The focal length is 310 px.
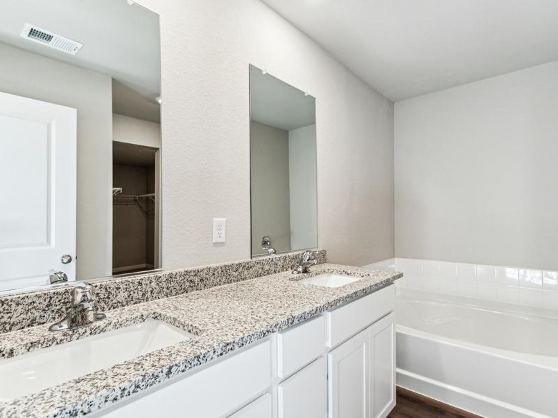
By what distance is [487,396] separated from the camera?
1829mm

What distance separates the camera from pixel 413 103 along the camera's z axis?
10.4 ft

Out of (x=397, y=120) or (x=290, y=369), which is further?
(x=397, y=120)

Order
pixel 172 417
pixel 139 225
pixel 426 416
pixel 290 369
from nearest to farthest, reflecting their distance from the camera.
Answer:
pixel 172 417, pixel 290 369, pixel 139 225, pixel 426 416

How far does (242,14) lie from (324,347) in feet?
5.53

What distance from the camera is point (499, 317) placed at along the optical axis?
236cm

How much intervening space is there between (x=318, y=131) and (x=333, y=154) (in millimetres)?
236

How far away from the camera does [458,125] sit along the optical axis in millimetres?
2881

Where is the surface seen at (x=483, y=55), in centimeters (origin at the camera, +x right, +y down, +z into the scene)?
(154, -116, 234)

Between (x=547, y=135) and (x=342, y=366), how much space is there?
254 centimetres

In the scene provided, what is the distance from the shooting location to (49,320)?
3.14 ft

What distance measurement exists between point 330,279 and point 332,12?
5.29ft

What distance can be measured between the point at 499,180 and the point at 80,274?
10.1ft

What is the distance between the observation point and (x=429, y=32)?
208 cm

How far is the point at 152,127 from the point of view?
128 centimetres

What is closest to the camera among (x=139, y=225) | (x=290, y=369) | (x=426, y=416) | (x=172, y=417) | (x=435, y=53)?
(x=172, y=417)

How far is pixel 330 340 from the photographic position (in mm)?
1222

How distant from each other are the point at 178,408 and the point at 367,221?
233 cm

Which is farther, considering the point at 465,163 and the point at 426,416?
the point at 465,163

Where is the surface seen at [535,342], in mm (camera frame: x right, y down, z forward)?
(1827, 958, 2185)

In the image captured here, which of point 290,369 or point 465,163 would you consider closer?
point 290,369

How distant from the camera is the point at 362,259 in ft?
8.80

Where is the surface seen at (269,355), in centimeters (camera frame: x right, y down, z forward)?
(-3, 46, 96)
